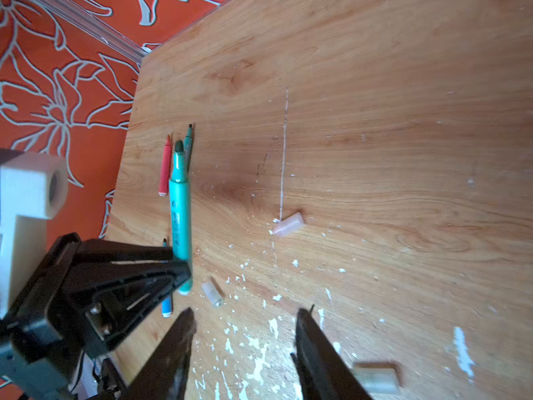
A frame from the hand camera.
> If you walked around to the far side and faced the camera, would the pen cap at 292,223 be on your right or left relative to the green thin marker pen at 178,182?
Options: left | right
left
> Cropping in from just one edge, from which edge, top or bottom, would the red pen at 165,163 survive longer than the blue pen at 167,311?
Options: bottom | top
bottom
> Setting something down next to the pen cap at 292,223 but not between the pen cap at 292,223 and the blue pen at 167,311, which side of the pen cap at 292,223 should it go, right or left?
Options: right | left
right
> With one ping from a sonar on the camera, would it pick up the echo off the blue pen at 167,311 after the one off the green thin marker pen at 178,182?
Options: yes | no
yes
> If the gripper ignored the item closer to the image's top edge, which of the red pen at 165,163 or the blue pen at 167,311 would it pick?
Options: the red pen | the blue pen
the blue pen
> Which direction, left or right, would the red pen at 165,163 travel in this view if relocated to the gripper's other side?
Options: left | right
right
